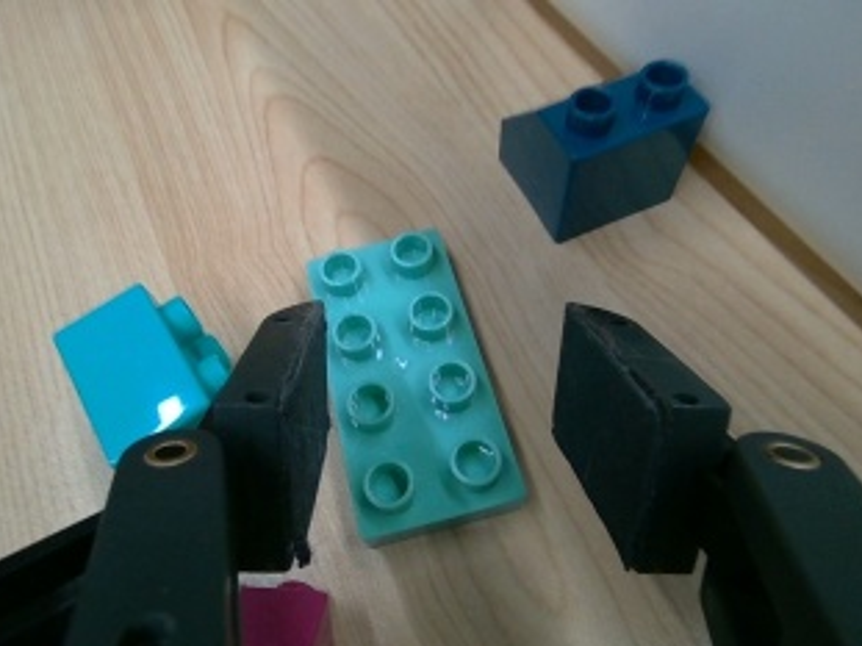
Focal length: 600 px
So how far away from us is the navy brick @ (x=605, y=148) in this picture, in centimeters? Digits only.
12.2
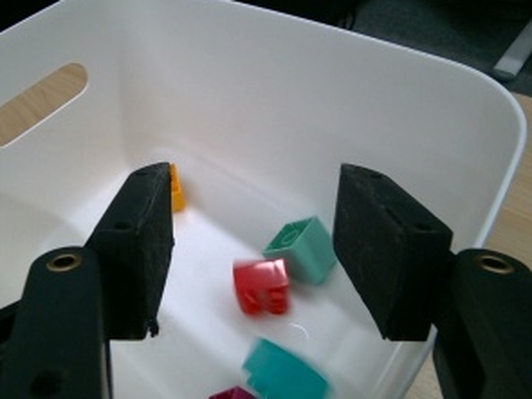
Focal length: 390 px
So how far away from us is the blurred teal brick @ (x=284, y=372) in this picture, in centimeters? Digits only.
20.6
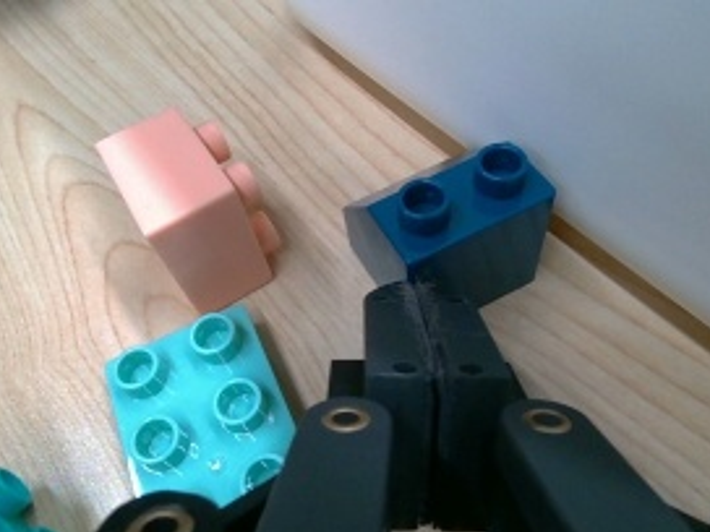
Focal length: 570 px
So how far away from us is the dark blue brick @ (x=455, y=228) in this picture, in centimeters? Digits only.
9.4
